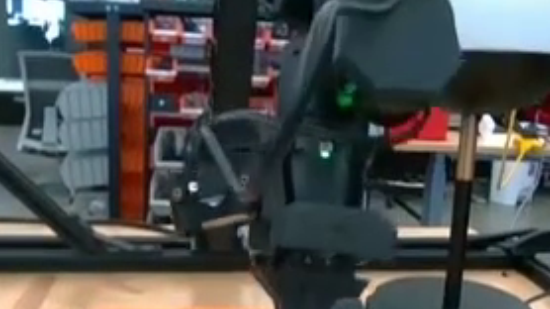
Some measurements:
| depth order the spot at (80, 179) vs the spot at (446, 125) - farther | The spot at (80, 179) |
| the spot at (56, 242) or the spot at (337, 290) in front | The spot at (337, 290) |
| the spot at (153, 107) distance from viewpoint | 3.46 metres |
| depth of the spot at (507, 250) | 0.80 metres |
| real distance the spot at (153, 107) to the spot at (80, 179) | 0.54 metres |
